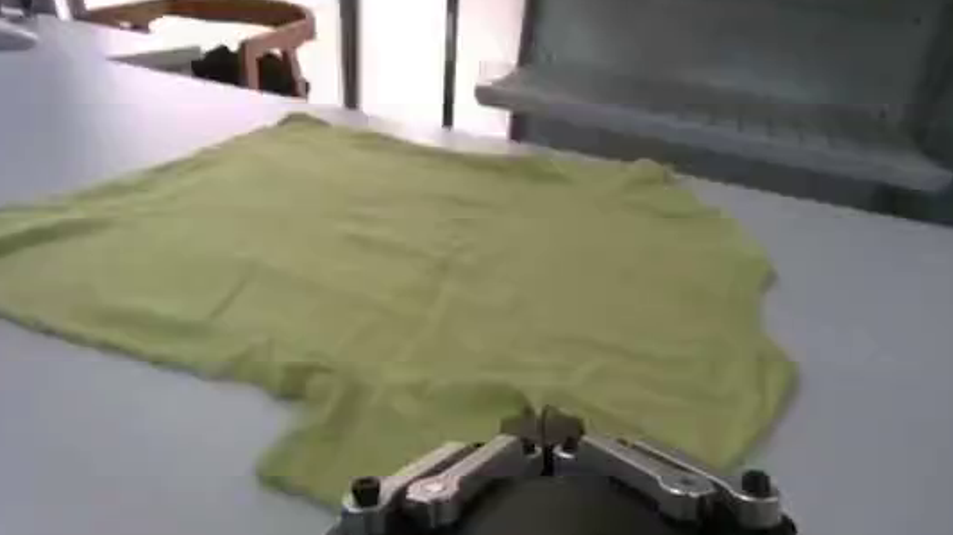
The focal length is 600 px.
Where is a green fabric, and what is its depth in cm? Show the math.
Position in the image: (431, 288)
Edges: (56, 334), (768, 265)
Span in the image = √((768 - 56)² + (334 - 265)²) = 715 px
Actual span ≈ 46.6 cm
Depth = focal length · actual span / span in the image = 600 · 46.6 / 715 = 39.1 cm
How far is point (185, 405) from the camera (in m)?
0.273
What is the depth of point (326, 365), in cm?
29.7
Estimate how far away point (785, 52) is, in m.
1.323
